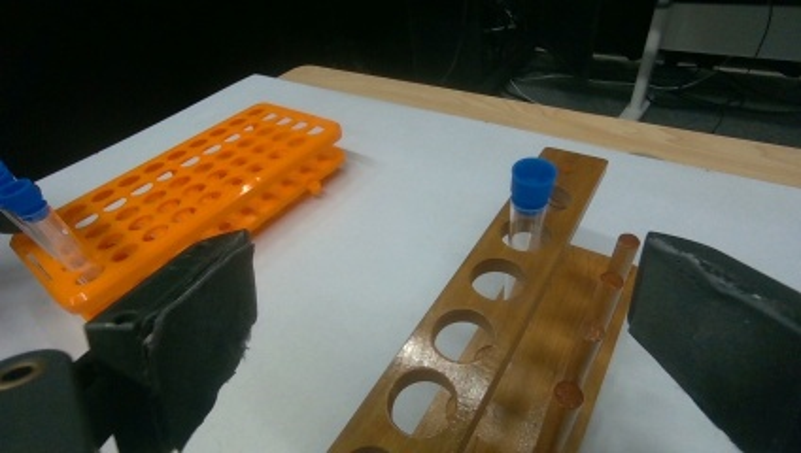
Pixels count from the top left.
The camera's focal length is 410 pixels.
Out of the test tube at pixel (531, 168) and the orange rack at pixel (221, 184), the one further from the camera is the orange rack.
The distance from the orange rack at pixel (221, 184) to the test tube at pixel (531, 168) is 25 cm.
